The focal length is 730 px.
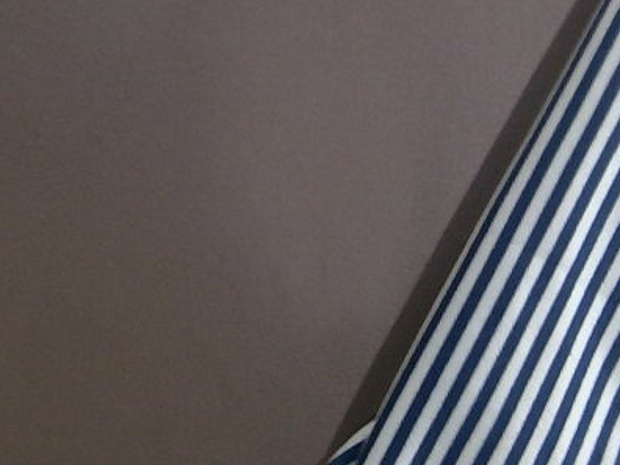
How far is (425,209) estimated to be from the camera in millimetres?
199

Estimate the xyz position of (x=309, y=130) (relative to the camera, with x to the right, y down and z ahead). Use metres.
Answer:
(0.000, -0.028, 0.199)

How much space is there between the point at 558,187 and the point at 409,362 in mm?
60

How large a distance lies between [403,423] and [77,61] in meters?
0.129

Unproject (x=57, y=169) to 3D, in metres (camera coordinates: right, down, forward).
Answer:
(-0.068, -0.017, 0.191)

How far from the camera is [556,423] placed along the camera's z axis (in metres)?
0.186

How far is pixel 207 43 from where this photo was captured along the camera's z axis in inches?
7.89

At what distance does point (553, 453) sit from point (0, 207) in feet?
0.508

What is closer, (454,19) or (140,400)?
(140,400)

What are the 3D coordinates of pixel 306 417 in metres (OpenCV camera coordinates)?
(-0.001, 0.048, 0.188)

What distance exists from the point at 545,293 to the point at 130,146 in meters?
0.115

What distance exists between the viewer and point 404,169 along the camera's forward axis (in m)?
0.200

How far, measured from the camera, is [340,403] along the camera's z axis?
0.189 m

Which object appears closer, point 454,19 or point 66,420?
point 66,420

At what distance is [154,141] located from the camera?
0.195 meters

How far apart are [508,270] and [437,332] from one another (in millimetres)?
24

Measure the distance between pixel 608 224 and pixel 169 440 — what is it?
12.6 centimetres

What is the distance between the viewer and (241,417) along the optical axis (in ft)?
0.610

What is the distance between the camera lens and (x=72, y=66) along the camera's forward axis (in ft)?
0.642

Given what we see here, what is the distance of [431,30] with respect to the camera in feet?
0.680
